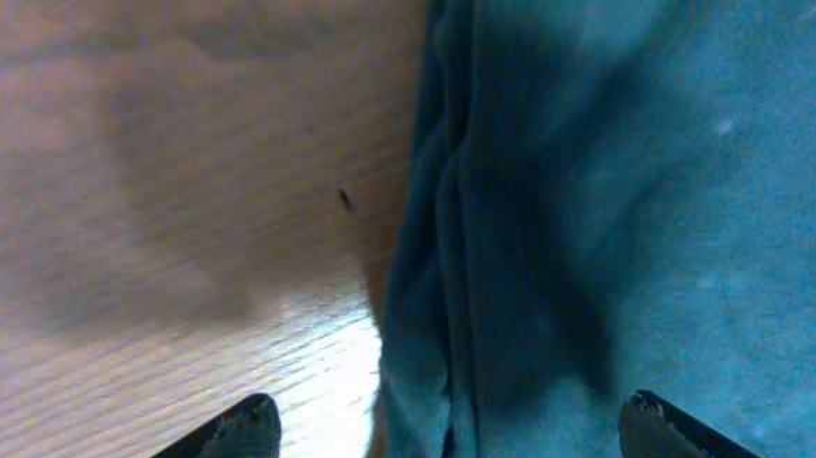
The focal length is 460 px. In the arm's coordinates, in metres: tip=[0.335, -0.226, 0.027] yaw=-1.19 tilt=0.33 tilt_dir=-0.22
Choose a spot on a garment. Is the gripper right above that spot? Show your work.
Garment: pixel (650, 244)
Where the gripper would land: (434, 382)
Offset right in the image ≈ 0.056 m
Offset up in the image ≈ 0.032 m
Image right, in the arm's axes = (cos(yaw), sin(yaw)) = (cos(-1.19), sin(-1.19)) = (0.372, -0.928)
Image up, in the arm's axes = (-sin(yaw), cos(yaw)) = (0.928, 0.372)
Move = offset right × image right + offset up × image up = 0.056 × (0.372, -0.928) + 0.032 × (0.928, 0.372) = (0.051, -0.040) m
New position = tip + move = (0.335, -0.226) + (0.051, -0.040) = (0.386, -0.266) m
Distance to move = √(0.051² + (-0.040)²) = 0.065 m
Lined up (within 0.02 m)? 0.065 ≥ 0.02, so no
